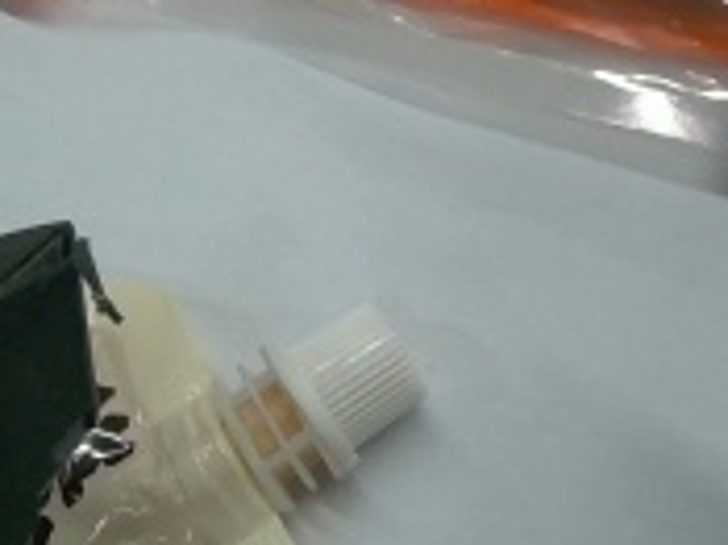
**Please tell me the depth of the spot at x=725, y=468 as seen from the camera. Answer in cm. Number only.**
13.0

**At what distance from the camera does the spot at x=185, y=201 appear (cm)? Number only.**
17.5

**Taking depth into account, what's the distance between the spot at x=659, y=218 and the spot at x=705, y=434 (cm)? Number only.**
3.8

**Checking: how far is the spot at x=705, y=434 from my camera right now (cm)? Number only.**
13.3

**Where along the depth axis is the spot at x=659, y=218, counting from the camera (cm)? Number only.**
15.1

